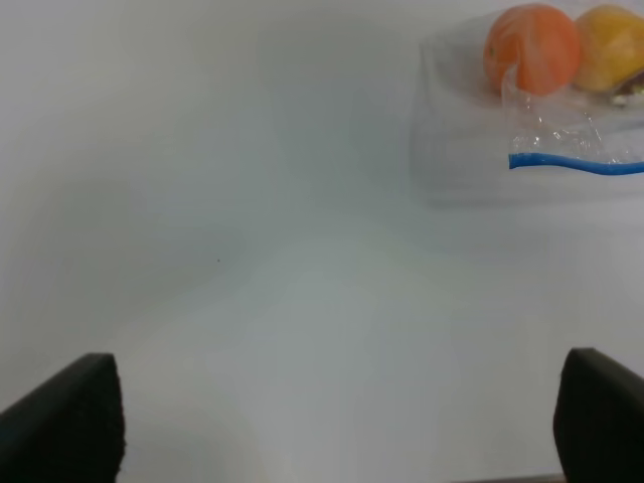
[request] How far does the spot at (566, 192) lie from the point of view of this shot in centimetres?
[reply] 51.6cm
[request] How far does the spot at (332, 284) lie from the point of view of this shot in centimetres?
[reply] 45.8cm
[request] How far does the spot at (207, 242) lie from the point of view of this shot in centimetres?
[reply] 47.0cm
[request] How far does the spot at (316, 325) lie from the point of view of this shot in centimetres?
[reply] 43.8cm
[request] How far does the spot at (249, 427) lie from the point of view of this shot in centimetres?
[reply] 39.5cm
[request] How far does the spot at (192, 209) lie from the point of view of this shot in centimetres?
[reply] 48.5cm
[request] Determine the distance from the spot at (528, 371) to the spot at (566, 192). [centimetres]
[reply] 17.1cm
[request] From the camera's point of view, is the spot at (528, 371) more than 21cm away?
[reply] Yes
